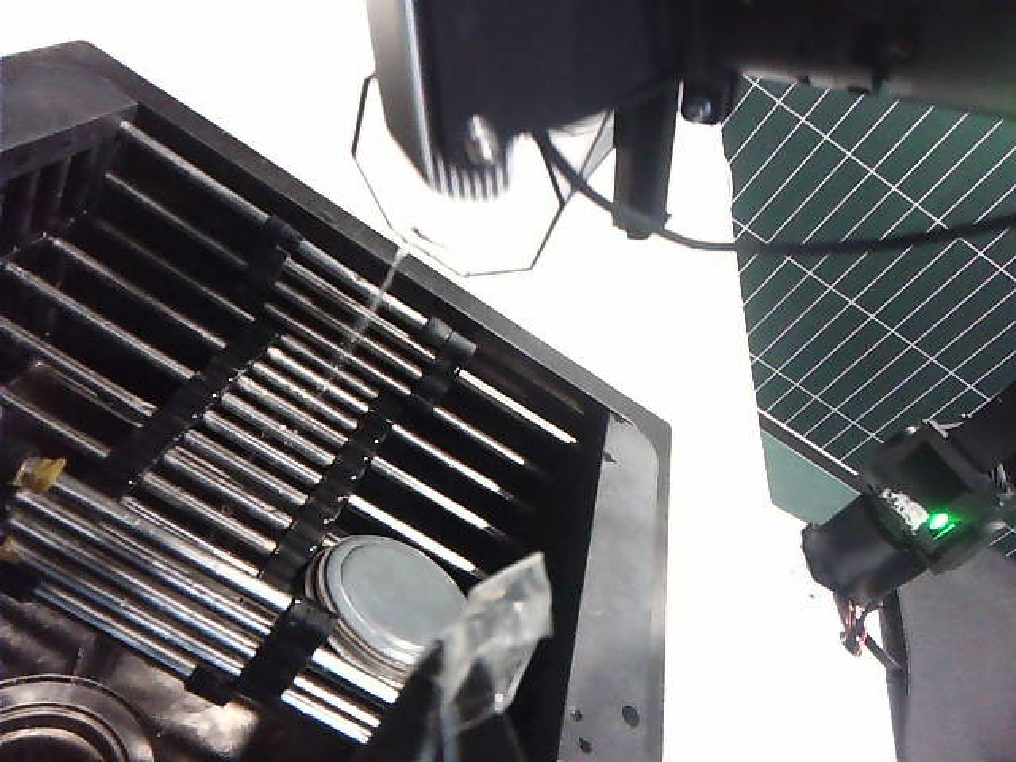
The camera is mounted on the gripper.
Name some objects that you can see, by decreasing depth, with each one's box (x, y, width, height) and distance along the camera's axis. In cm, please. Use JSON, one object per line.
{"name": "green cutting mat", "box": [724, 81, 292, 389], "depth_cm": 214.2}
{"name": "round metal lid", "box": [319, 535, 146, 130], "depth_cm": 32.2}
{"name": "round metal lid", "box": [0, 675, 154, 87], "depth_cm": 24.5}

